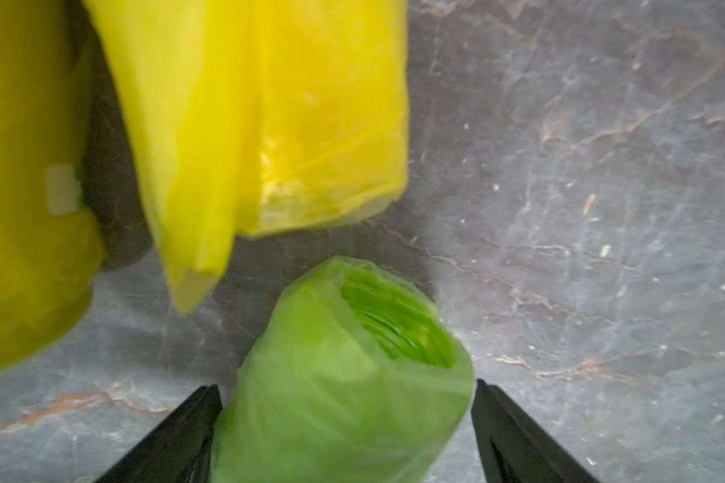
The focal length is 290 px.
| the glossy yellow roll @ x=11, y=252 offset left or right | 6.0 cm to the left |
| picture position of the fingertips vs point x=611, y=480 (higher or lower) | higher |
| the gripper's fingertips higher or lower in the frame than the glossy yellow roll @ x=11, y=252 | lower |
